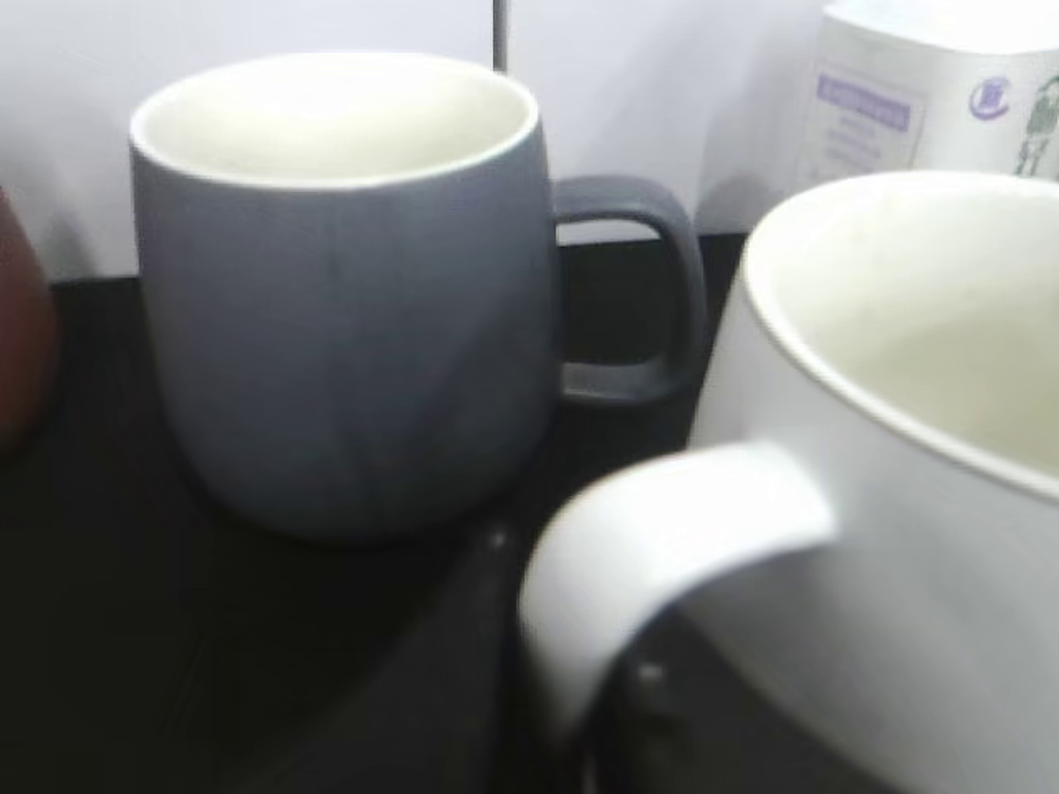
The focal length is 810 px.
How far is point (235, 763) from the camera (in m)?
0.14
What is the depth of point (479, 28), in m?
0.25
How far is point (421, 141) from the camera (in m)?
0.19
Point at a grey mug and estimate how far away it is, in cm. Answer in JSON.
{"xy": [349, 298], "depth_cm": 14.3}
